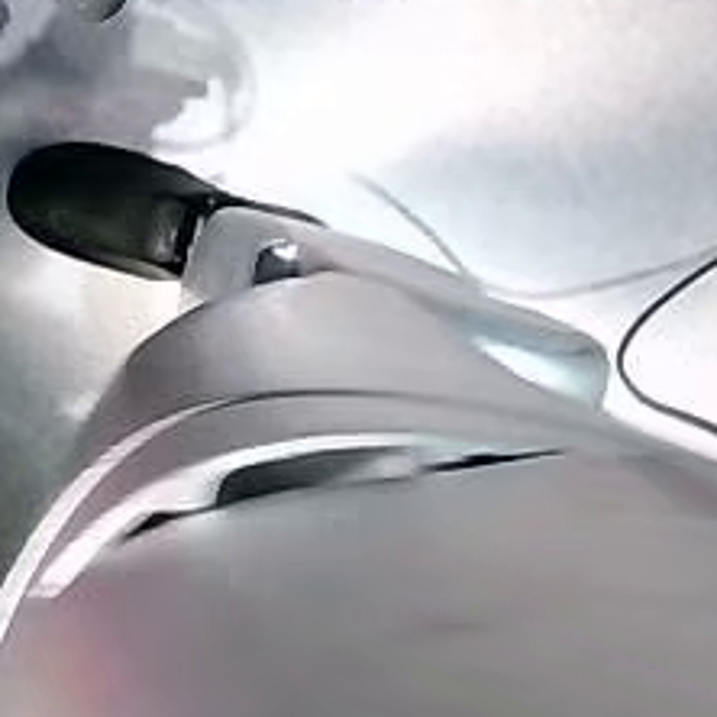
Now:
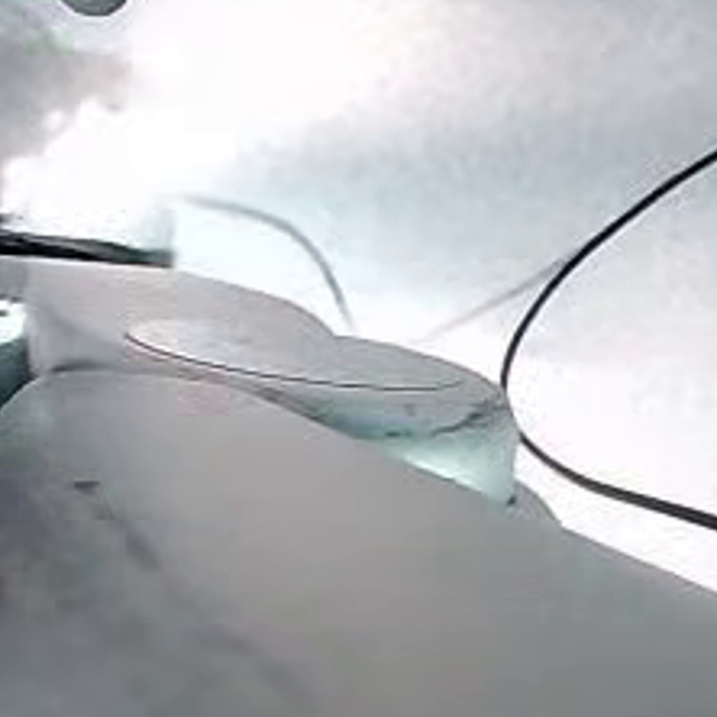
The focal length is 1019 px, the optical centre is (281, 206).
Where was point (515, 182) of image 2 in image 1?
[660, 190]
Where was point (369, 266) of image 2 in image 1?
[516, 255]
